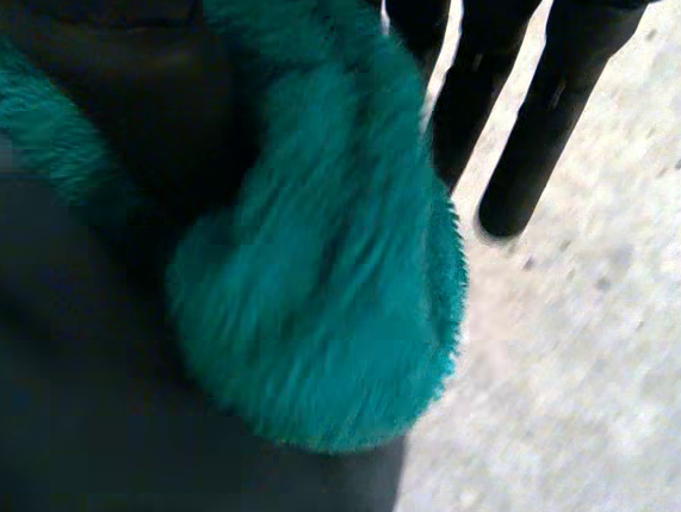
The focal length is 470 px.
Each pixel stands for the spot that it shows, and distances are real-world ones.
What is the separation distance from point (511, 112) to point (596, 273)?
183 mm

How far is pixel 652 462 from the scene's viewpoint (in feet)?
1.475

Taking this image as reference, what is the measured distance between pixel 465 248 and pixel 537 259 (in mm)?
71

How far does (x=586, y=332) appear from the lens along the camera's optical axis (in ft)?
1.505

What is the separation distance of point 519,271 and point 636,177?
14.9cm

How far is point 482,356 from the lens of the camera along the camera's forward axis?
0.470 m

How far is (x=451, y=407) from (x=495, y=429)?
48 mm

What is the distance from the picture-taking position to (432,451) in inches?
18.69

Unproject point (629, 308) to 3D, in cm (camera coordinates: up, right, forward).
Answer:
(-5.2, 28.4, 45.4)

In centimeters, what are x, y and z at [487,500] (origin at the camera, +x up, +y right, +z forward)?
(-24.3, 14.6, 46.8)

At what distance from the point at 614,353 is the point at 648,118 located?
0.775 ft

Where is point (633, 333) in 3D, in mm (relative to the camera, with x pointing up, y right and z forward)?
(-76, 288, 453)

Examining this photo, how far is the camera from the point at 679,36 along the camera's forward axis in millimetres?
453

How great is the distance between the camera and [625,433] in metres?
0.453

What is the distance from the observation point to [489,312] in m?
0.470

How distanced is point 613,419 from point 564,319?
0.351 feet

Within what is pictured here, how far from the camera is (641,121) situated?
0.455 meters

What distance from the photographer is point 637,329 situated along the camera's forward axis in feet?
1.486
